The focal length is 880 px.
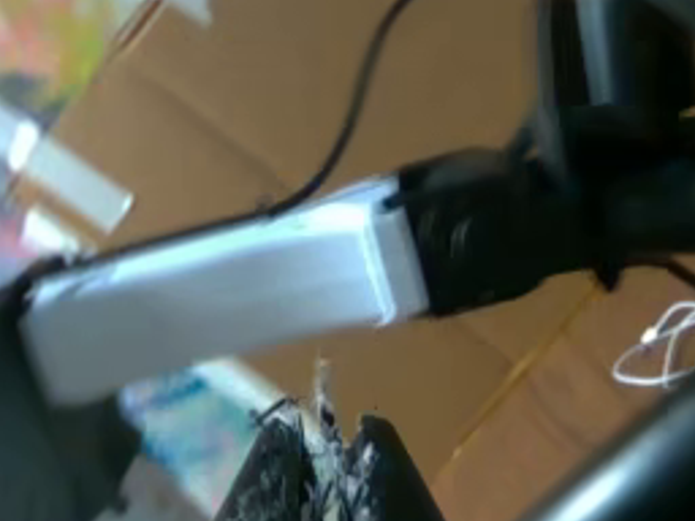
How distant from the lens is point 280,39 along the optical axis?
962 mm

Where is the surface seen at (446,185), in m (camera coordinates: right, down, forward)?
(0.042, -0.033, 0.379)

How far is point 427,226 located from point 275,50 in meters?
0.646

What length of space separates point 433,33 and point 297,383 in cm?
43.2

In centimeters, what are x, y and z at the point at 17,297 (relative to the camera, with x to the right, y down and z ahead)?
(-14.6, 1.6, 38.6)

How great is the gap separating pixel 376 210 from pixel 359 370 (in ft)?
2.258

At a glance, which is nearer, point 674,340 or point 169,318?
point 169,318

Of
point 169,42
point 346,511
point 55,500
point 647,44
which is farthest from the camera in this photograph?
point 169,42

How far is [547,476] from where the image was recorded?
0.855m

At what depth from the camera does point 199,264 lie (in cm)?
37.6

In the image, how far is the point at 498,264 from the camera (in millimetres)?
373

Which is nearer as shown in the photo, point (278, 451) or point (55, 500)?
point (278, 451)

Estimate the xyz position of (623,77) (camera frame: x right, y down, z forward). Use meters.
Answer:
(0.113, -0.076, 0.362)

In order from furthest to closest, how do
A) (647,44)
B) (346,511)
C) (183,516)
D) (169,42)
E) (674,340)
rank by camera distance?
1. (169,42)
2. (674,340)
3. (183,516)
4. (647,44)
5. (346,511)

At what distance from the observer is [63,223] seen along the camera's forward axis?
100.2 centimetres

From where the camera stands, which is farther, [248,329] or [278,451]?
[248,329]

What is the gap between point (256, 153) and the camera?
3.242ft

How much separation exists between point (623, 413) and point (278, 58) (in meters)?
0.508

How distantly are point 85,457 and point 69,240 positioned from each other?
651mm

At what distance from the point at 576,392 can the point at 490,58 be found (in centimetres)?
36.7

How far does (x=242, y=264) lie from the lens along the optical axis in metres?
0.375

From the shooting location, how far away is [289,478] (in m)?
0.084

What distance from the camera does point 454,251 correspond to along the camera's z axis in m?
0.371
